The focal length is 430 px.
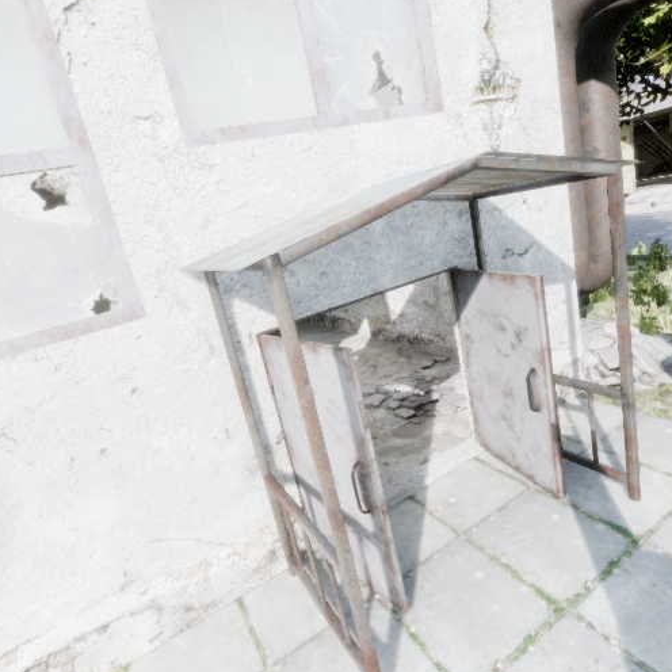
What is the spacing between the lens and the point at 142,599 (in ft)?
11.8

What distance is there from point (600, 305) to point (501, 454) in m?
6.23

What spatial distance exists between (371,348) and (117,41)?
7.50 m

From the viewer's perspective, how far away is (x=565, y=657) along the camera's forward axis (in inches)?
120

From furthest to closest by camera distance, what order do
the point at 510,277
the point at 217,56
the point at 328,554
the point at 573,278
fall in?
1. the point at 217,56
2. the point at 573,278
3. the point at 510,277
4. the point at 328,554

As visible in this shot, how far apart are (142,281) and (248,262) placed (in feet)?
5.09

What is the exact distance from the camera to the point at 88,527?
3303 mm

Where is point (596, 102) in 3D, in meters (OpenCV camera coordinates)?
(3.82, -3.45, 6.43)

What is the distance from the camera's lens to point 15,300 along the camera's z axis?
17419 mm

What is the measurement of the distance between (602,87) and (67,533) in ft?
27.5

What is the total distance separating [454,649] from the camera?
3228 millimetres

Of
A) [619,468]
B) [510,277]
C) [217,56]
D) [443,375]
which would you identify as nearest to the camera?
[510,277]

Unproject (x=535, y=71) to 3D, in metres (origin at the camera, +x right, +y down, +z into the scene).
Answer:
(2.29, -3.06, 4.98)

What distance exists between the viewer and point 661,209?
2006cm

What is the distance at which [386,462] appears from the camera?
541 centimetres

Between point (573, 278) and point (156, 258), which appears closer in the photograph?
point (156, 258)

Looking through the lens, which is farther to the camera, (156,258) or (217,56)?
(217,56)

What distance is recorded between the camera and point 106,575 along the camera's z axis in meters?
3.42

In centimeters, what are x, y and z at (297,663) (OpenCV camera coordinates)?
(-30, 245, 335)

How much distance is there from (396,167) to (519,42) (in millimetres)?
2241

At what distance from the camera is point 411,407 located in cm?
641

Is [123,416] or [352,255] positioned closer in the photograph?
[123,416]

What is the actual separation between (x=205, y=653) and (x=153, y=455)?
1655 millimetres
